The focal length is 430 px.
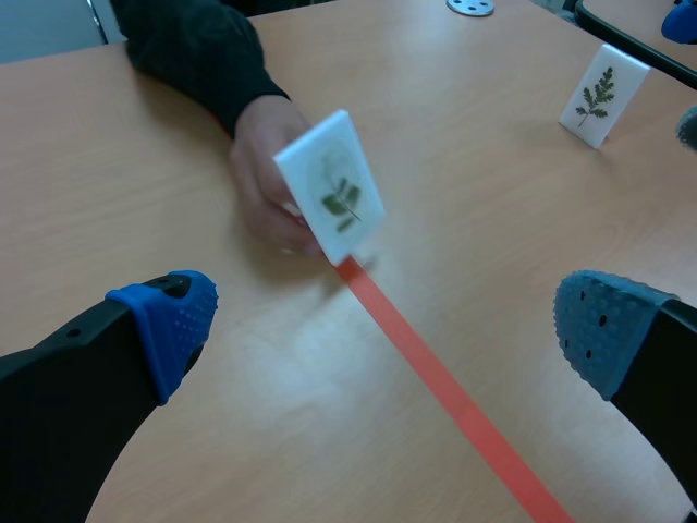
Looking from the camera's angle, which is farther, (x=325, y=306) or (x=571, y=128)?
(x=571, y=128)

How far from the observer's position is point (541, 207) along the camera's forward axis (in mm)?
390

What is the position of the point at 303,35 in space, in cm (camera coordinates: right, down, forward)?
(-6.0, -28.9, 52.3)

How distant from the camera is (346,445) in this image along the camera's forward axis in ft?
0.86

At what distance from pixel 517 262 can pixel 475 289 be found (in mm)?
50

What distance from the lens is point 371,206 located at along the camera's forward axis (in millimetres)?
326

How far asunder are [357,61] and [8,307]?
0.42 meters

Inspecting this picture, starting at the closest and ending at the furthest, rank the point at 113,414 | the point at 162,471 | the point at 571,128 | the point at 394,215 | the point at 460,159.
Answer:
1. the point at 113,414
2. the point at 162,471
3. the point at 394,215
4. the point at 460,159
5. the point at 571,128

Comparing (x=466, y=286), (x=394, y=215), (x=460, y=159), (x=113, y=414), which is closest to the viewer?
(x=113, y=414)

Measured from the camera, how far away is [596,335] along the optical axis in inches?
3.73

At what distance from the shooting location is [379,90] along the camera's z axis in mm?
470

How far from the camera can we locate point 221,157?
39.4cm

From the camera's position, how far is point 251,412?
0.27 metres

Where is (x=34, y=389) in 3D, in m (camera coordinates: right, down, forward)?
(-0.047, 0.018, 0.062)

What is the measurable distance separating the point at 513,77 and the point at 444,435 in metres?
0.43

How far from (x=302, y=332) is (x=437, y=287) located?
0.11 m

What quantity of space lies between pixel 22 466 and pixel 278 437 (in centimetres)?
21.3

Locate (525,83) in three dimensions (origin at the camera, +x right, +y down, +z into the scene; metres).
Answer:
(0.205, -0.221, 0.503)

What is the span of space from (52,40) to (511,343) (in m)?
1.04

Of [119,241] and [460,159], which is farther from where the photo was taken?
[460,159]

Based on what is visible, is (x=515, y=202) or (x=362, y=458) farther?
(x=515, y=202)

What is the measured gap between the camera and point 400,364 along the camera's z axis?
294mm

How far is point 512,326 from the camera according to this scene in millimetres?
318
